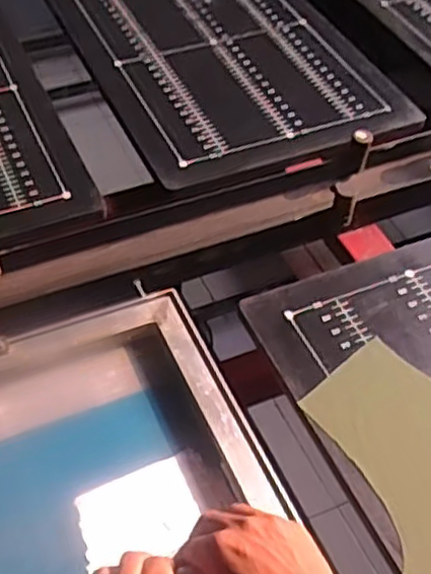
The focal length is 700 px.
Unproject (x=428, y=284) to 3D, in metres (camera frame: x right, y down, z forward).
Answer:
(0.238, -0.002, 0.799)

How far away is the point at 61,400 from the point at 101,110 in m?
0.47

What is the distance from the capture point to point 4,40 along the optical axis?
106.0 centimetres

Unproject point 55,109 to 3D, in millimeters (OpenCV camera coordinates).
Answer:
(-222, -245, 979)

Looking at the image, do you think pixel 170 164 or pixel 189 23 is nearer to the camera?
pixel 170 164

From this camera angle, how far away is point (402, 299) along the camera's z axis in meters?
0.79

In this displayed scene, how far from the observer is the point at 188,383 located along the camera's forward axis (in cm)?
67.2

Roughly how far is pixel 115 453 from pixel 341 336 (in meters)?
0.28

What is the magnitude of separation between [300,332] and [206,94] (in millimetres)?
423

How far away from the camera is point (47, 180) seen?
2.898ft

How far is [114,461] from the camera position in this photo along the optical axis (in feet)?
2.08

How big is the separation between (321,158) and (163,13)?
40.8 cm

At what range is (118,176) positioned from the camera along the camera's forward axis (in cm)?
89.8

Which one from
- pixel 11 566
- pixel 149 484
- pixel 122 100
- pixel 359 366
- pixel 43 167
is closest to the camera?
pixel 11 566

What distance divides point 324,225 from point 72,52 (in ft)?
1.68

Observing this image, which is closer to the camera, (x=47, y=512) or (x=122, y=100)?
(x=47, y=512)

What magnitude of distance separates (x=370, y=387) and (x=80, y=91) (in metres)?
0.60

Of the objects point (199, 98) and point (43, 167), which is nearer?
point (43, 167)

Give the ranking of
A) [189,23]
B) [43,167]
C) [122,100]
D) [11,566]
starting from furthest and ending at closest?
[189,23] → [122,100] → [43,167] → [11,566]

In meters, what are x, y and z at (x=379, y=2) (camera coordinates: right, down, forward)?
(0.259, -0.449, 1.170)

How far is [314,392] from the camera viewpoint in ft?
2.27

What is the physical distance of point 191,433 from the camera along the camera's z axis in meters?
0.65

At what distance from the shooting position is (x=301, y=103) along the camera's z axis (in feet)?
3.27
